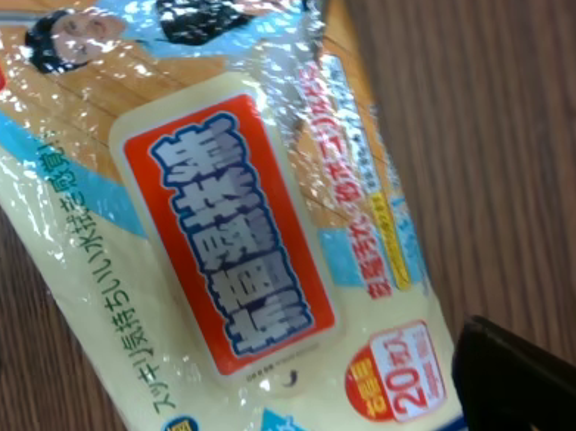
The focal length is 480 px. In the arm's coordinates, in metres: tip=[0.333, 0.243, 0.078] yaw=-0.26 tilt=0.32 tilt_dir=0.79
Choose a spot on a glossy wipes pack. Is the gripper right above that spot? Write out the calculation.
Glossy wipes pack: pixel (198, 212)
Going straight down, the gripper lands at: (194, 249)
Gap right in the picture ≈ 0.001 m
Gap up in the picture ≈ 0.012 m
Picture right, in the arm's axes = (cos(yaw), sin(yaw)) = (cos(-0.26), sin(-0.26)) = (0.966, -0.257)
Picture up, in the arm's axes = (-sin(yaw), cos(yaw)) = (0.257, 0.966)
Move = gap right × picture right + gap up × picture up = 0.001 × (0.966, -0.257) + 0.012 × (0.257, 0.966) = (0.004, 0.011) m
Target = tip + move = (0.333, 0.243) + (0.004, 0.011) = (0.337, 0.254) m
Distance to move = √(0.004² + 0.011²) = 0.012 m
Lined up (within 0.02 m)? 0.012 < 0.02, so yes
